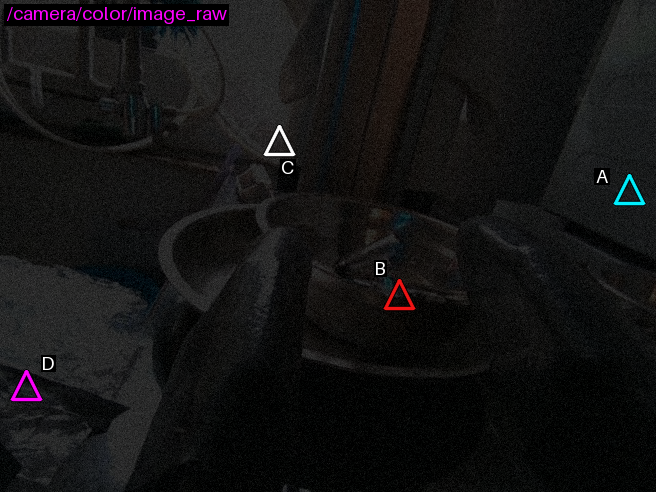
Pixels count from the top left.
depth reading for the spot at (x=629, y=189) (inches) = 15.8
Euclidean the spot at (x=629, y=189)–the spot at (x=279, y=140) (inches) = 16.6
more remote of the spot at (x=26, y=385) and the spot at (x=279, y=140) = spot at (x=279, y=140)
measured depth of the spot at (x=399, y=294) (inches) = 6.6
